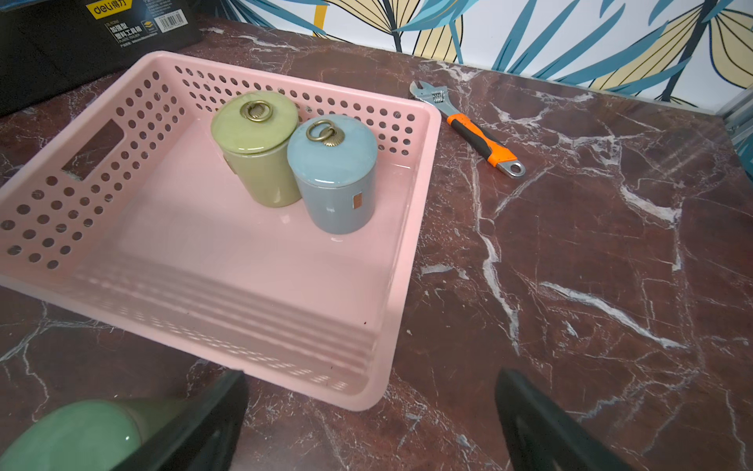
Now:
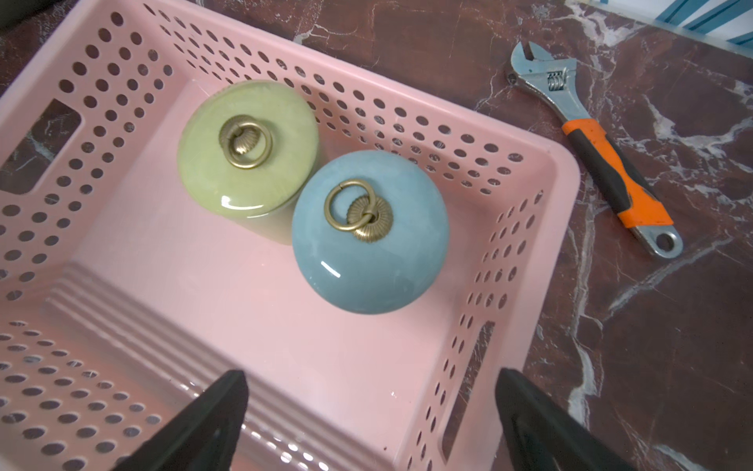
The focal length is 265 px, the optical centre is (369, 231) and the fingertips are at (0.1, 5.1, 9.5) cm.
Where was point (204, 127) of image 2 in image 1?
[230, 110]
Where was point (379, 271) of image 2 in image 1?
[340, 158]
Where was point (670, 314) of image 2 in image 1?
[530, 209]
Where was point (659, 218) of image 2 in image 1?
[508, 156]
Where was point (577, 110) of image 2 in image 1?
[453, 110]
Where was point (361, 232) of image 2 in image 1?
[328, 143]
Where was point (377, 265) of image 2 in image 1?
[338, 155]
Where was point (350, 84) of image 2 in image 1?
[313, 92]
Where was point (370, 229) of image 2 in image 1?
[333, 139]
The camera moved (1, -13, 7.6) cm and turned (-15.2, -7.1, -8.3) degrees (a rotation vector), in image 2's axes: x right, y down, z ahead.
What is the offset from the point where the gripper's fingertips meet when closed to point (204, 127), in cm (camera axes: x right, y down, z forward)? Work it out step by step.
Same point in image 1: (230, 110)
Lens distortion: small
Corrected for the turn = (230, 110) rotated by (15.2, 7.1, 8.3) degrees = (275, 1)
Shift in y = 1 − 127 = -126 px
Pixels from centre = 1 − 231 = -230 px
Depth = (focal length × move down − pixels from centre × move ahead) / shift = (265 × (-13) − (-230) × 7.6) / (-126) = (-3445 − (-1748)) / (-126) = -1697 / (-126) = 13.5 cm
Right of the camera ≈ -8.4 cm
Down from the camera ≈ -4.9 cm
From the fingertips = (right, down, depth) − fingertips = (-8.4, -4.9, 13.5) − (0.1, 5.1, 9.5) = (-8.5, -10.0, 4.0) cm
Is that point where the fingertips would close? no
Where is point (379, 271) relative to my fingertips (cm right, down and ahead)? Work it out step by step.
Same point in image 1: (340, 158)
Lens distortion: small
Corrected for the turn = (340, 158) rotated by (15.2, 7.1, 8.3) degrees = (389, 73)
Shift in y = 73 − 271 = -198 px
Pixels from centre = 73 − 231 = -158 px
Depth = (focal length × move down − pixels from centre × move ahead) / shift = (265 × (-13) − (-158) × 7.6) / (-198) = (-3445 − (-1200.8)) / (-198) = -2244.2 / (-198) = 11.3 cm
Right of the camera = (x − centre x) × depth / focal length = (379 − 369) × 11.3 / 265 = 0.4 cm
Down from the camera = (y − centre y) × depth / focal length = (271 − 231) × 11.3 / 265 = 1.7 cm
From the fingertips = (right, down, depth) − fingertips = (0.4, 1.7, 11.3) − (0.1, 5.1, 9.5) = (0.3, -3.4, 1.8) cm
Is that point where the fingertips would close? no
